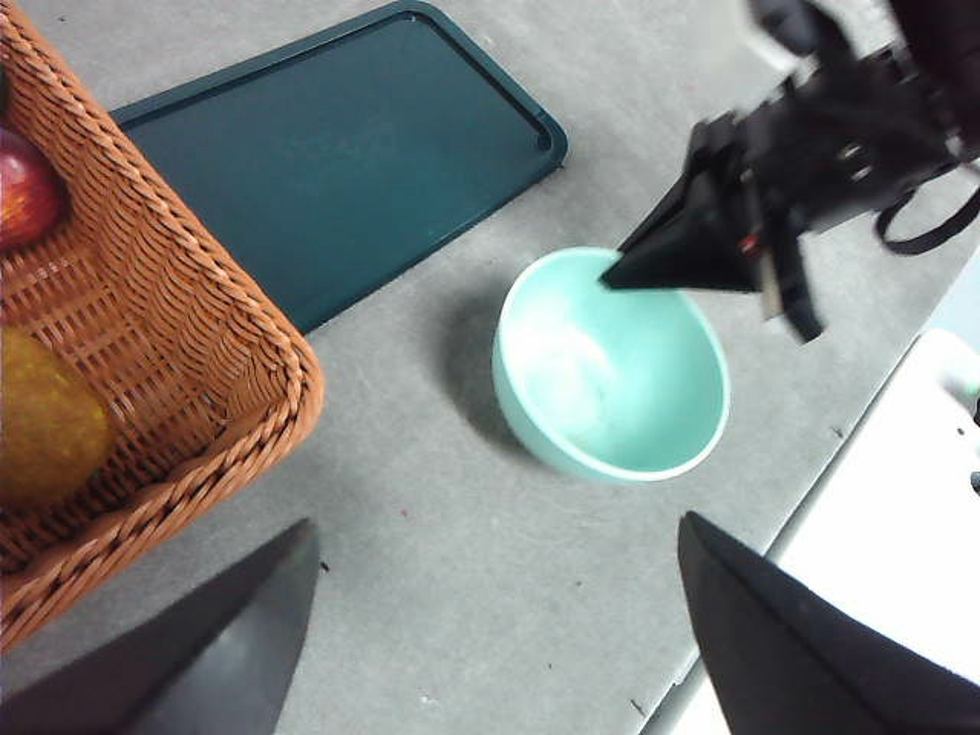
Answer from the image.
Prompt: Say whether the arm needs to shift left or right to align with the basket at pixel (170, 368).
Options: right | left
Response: left

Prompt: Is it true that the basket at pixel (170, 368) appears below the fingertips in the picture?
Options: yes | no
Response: no

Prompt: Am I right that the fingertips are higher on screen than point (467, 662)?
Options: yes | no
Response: yes

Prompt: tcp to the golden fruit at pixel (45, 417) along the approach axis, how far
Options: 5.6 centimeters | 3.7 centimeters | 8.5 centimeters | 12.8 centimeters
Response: 12.8 centimeters

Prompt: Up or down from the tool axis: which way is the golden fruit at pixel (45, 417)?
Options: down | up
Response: down

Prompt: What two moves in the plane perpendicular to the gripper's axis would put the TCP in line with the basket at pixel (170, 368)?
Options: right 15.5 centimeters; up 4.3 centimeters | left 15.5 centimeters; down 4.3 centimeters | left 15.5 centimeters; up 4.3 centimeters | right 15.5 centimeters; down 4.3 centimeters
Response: left 15.5 centimeters; down 4.3 centimeters

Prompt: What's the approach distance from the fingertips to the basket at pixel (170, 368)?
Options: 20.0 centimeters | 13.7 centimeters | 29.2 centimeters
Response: 20.0 centimeters

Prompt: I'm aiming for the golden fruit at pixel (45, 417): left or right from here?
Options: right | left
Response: left

